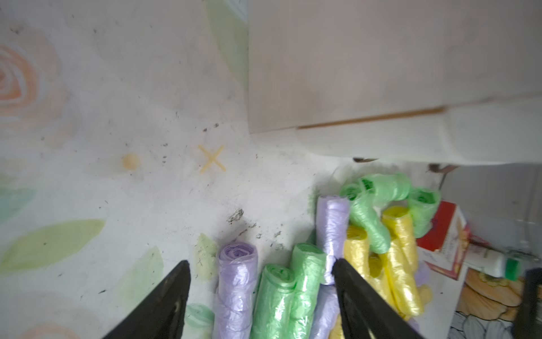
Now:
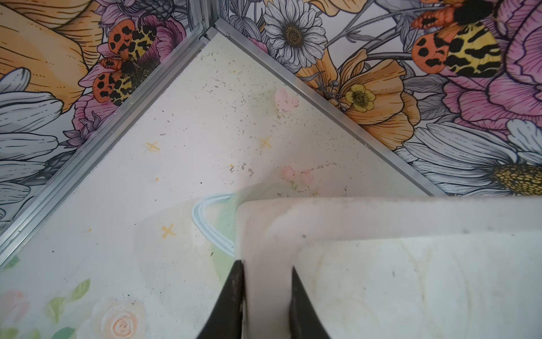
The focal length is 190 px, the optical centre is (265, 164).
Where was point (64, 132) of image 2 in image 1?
out of view
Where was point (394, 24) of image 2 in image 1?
out of view
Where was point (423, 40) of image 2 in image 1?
out of view
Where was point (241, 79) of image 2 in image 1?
out of view
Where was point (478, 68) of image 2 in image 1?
out of view
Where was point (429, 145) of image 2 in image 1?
out of view
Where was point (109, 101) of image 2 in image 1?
out of view
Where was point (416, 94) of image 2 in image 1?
out of view
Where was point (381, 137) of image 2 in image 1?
out of view
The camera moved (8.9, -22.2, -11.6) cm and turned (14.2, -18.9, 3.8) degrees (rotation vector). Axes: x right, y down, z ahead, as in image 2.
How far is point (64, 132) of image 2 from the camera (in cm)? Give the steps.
Match in image 1: out of view, so can't triangulate
Estimated depth ≈ 29.3 cm
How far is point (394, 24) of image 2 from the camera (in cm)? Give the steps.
Match in image 1: out of view, so can't triangulate
Estimated depth ≈ 24.5 cm
